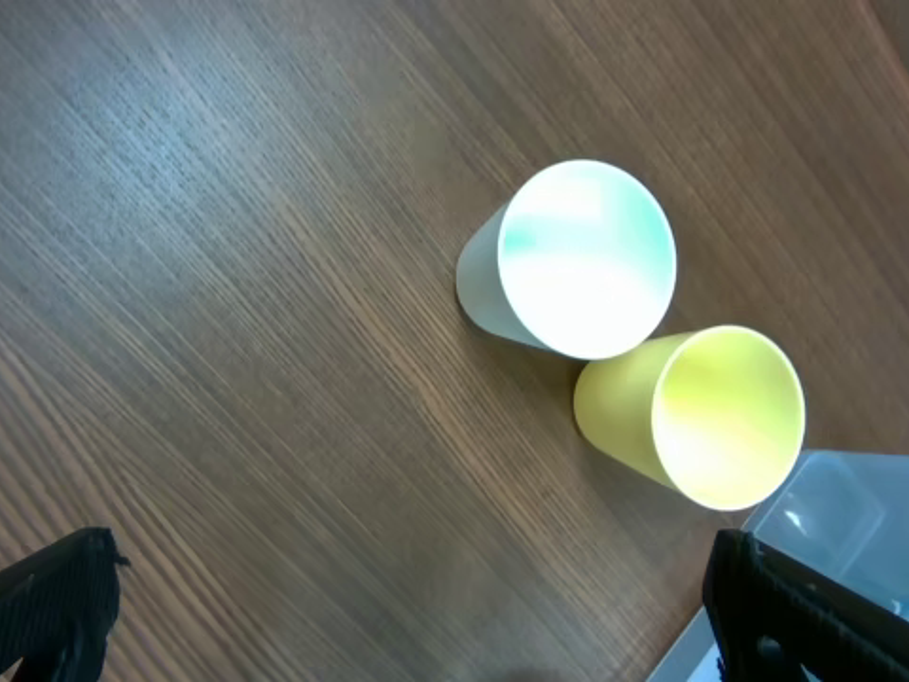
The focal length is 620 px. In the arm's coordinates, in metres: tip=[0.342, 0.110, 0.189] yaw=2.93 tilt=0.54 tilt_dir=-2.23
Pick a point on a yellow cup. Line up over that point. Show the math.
Yellow cup: pixel (690, 406)
Where the gripper would land: (305, 423)
Gap right in the image ≈ 0.189 m
Gap up in the image ≈ 0.009 m
Image right, in the arm's axes = (cos(yaw), sin(yaw)) = (cos(2.93), sin(2.93)) = (-0.978, 0.210)
Image up, in the arm's axes = (-sin(yaw), cos(yaw)) = (-0.210, -0.978)
Move = gap right · image right + gap up · image up = 0.189 · (-0.978, 0.210) + 0.009 · (-0.210, -0.978) = (-0.187, 0.031) m
Goal = tip + move = (0.342, 0.110) + (-0.187, 0.031) = (0.155, 0.141) m
Distance to move = √((-0.187)² + 0.031²) = 0.190 m
Lined up before moving (within 0.02 m)? 0.190 ≥ 0.02, so no
